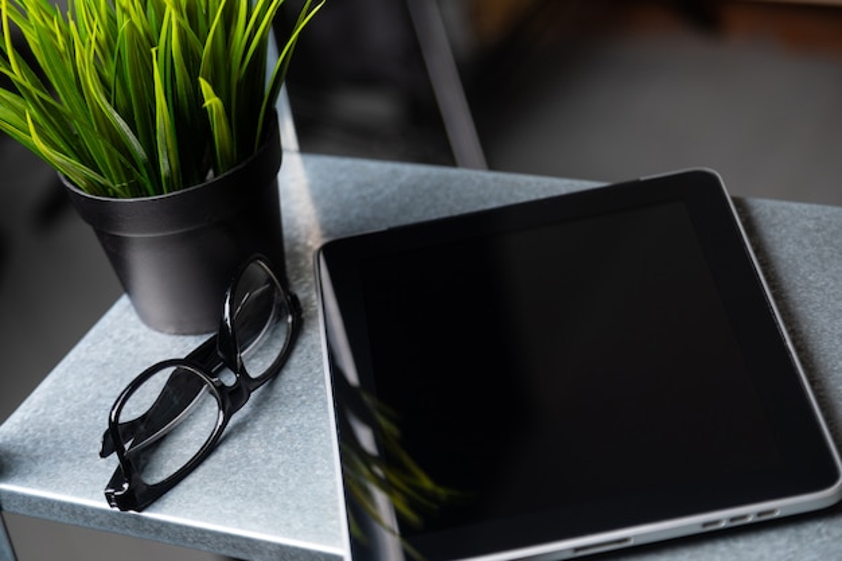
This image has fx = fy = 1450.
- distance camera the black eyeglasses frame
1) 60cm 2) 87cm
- 1
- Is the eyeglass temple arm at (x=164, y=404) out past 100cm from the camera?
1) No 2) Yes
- 1
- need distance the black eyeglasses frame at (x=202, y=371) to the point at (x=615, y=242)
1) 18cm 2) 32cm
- 1
